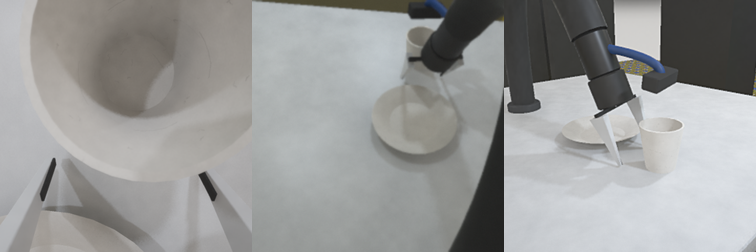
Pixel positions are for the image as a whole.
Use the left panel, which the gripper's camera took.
### depth of the surface at x=163, y=88
A: 126 millimetres B: 59 millimetres
A

### Depth to the surface at x=99, y=49, please.
A: 23 millimetres B: 50 millimetres C: 240 millimetres D: 109 millimetres
D

### Which is nearest the camera out of the surface at x=20, y=141 and the surface at x=228, y=189?
A: the surface at x=20, y=141 B: the surface at x=228, y=189
B

### What's the distance from my viewpoint to the surface at x=154, y=85?
A: 126 millimetres B: 72 millimetres
A

### More than 200 millimetres between the camera and the surface at x=3, y=46?
A: No B: Yes
A

### At what distance from the camera does the surface at x=158, y=61 appear?
A: 77 millimetres B: 124 millimetres
B

